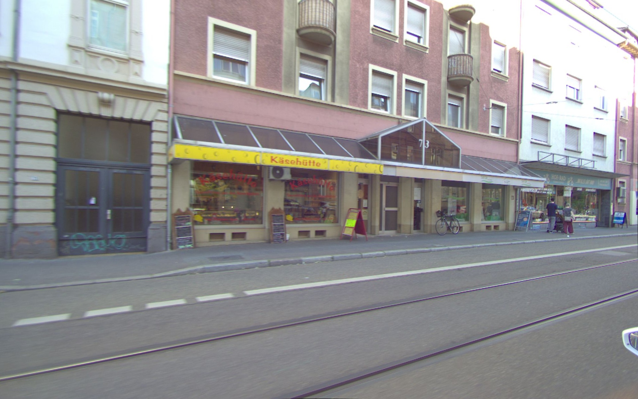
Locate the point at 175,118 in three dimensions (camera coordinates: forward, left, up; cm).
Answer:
(935, 418, 229)

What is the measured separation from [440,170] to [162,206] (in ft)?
33.6

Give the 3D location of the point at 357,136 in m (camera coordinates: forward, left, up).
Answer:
(12.84, -1.39, 2.46)

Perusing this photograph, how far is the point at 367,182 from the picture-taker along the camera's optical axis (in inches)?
544

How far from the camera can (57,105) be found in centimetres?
806

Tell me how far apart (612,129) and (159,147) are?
31.4 meters

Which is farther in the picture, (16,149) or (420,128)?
(420,128)

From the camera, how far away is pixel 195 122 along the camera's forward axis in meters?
9.64

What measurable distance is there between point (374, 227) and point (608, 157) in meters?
23.1

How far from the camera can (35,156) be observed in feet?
26.0

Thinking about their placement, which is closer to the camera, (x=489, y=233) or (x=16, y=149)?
(x=16, y=149)

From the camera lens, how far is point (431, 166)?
1291 cm

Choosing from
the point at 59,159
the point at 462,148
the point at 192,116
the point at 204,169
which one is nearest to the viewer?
the point at 59,159

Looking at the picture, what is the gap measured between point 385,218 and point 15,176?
1260 centimetres

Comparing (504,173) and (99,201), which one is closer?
(99,201)

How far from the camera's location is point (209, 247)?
947 centimetres

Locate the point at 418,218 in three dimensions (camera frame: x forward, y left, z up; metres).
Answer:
(15.41, -4.56, -0.77)

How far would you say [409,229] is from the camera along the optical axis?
14628mm

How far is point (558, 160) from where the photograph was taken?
19.3 meters

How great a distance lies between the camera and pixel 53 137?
321 inches

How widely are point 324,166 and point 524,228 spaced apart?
1382 centimetres

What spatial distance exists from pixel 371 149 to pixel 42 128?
31.4 feet

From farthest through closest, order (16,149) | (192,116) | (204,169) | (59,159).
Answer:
(204,169), (192,116), (59,159), (16,149)
